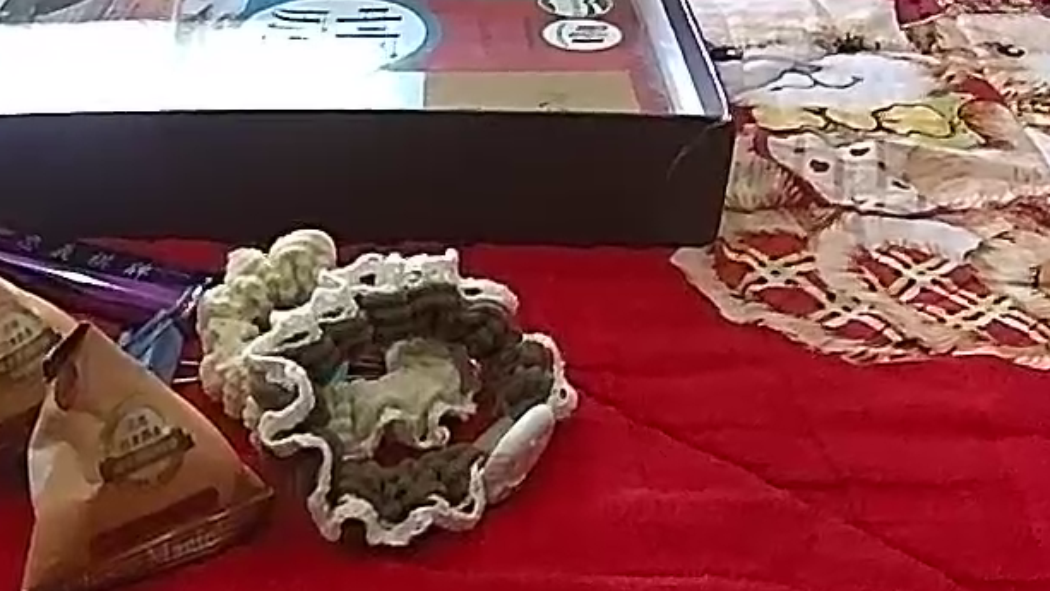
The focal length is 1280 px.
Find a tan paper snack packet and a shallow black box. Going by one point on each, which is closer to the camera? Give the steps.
Tan paper snack packet: at (136, 483), depth ≈ 24.9 cm
Shallow black box: at (136, 5), depth ≈ 50.5 cm
Compare the depths: 24.9 < 50.5
Closer: tan paper snack packet
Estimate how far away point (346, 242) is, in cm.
36.9
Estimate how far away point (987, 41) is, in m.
0.493
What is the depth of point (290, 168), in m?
0.355
